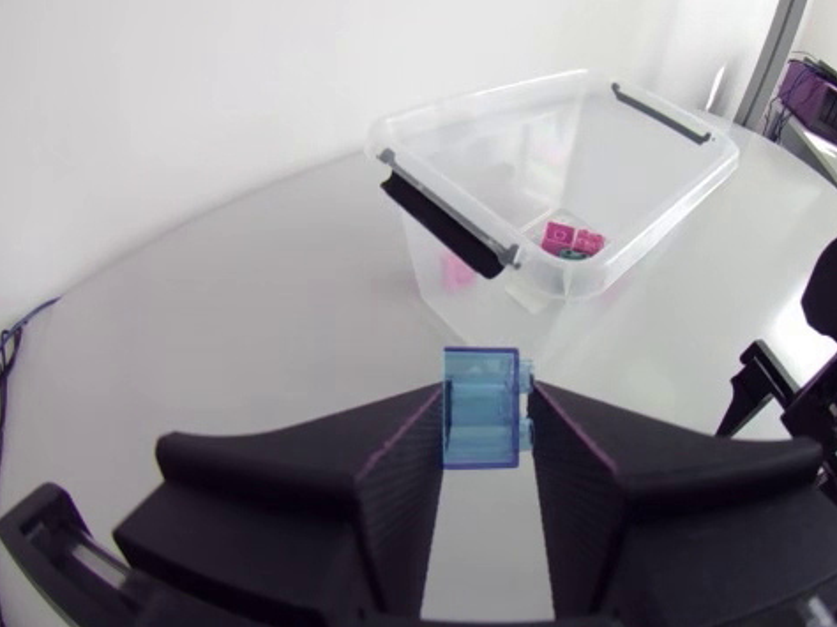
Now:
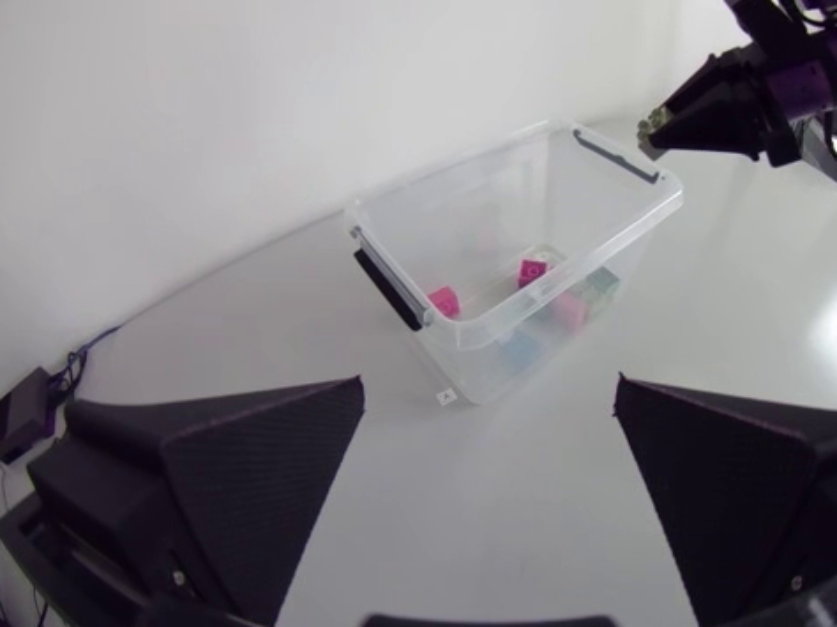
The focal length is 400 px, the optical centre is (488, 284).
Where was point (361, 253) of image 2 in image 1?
[394, 181]
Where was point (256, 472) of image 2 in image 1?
on the gripper
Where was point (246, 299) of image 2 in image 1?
[209, 261]
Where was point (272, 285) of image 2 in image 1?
[242, 245]
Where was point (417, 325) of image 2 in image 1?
[496, 269]
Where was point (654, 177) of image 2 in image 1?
[704, 138]
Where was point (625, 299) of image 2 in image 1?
[654, 269]
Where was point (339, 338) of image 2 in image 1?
[330, 307]
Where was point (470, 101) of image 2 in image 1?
[475, 56]
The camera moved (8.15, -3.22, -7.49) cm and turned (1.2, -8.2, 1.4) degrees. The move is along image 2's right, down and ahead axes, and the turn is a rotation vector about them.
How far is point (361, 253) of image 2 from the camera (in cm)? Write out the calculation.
In image 1: (394, 181)
Lens distortion: small
With the camera's turn undone = (394, 181) rotated by (-1.2, 8.2, -1.4) degrees = (451, 194)
Parallax in x = 451 - 361 = 90 px
Pixels from centre = 451 - 488 = -37 px
Depth = (focal length * move right - pixels from centre * move ahead) / parallax = (400 * 8.15 - (-37) * (-7.49)) / 90 = (3260 - 277.13) / 90 = 2982.87 / 90 = 33.1 cm
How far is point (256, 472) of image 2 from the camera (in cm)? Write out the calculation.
In image 1: it moves with the camera, so can't triangulate
Depth by eye ≈ 5.6 cm
